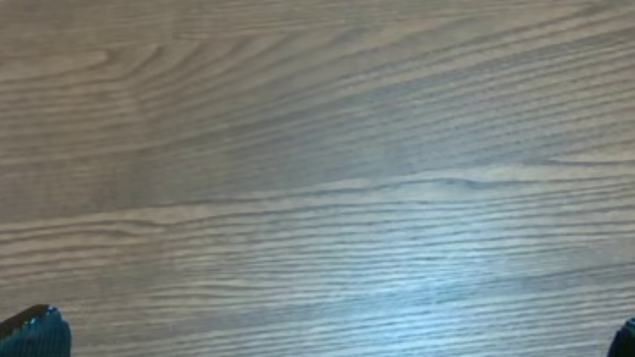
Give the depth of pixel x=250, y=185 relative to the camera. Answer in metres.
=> The camera is 0.36 m from pixel x=250, y=185.
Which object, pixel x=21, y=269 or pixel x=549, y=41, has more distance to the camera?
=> My answer is pixel x=549, y=41.
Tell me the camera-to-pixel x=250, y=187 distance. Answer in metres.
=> Pixel x=250, y=187 sits about 0.36 m away.
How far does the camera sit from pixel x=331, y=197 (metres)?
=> That's 0.36 m.
